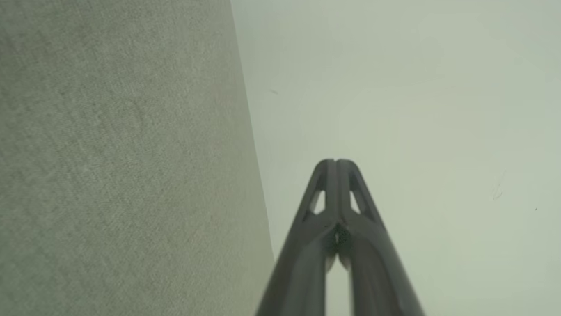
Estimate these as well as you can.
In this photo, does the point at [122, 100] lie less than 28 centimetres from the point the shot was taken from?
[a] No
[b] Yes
b
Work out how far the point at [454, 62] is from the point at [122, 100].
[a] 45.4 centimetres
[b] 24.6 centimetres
a
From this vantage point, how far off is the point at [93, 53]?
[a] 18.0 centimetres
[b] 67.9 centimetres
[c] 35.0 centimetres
a
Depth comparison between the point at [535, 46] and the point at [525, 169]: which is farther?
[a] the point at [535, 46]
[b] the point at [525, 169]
b
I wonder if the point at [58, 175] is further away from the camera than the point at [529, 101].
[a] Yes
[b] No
b
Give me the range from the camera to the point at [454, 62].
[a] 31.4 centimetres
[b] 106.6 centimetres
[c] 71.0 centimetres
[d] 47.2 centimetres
d
